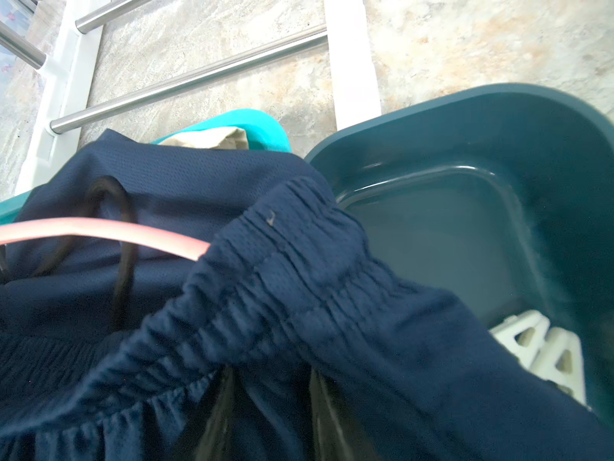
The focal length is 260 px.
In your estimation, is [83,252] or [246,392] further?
[83,252]

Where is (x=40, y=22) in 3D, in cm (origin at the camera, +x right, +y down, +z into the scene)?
(-52.9, -38.7, 45.2)

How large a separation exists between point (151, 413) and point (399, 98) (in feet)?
0.885

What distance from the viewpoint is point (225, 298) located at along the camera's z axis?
7.5 cm

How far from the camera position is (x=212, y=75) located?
0.295 metres

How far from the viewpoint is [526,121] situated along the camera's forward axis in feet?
0.552

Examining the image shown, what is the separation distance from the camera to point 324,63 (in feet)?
0.882

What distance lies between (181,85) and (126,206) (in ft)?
0.796

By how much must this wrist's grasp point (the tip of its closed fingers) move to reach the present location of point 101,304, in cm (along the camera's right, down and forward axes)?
(-10.3, -1.3, 3.5)

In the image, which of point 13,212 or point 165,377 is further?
point 13,212

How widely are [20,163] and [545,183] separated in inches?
25.27

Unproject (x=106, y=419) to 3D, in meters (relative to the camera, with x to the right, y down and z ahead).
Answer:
(-0.067, 0.059, 0.079)

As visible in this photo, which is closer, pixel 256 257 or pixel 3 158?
pixel 256 257

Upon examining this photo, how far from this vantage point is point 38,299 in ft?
0.410

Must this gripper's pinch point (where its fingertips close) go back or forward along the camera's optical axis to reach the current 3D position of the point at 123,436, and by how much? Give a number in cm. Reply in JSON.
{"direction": "back", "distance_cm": 1.7}

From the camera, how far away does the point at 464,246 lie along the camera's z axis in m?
0.201

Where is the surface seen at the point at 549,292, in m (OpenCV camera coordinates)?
(0.152, 0.037, 0.183)

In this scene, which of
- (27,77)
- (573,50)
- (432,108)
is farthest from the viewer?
(27,77)

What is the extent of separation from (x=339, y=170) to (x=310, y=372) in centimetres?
14.7

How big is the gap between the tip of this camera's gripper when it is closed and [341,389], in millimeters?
29

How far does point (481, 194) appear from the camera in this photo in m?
0.207

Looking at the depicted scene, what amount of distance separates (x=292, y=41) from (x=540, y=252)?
274mm

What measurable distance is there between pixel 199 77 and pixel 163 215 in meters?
0.246

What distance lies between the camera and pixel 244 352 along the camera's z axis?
7.6cm

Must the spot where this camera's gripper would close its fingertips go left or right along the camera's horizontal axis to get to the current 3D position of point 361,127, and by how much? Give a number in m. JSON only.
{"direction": "right", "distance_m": 0.046}

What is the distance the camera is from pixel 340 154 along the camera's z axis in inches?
7.42

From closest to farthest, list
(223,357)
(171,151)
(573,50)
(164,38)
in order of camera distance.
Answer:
(223,357)
(171,151)
(573,50)
(164,38)
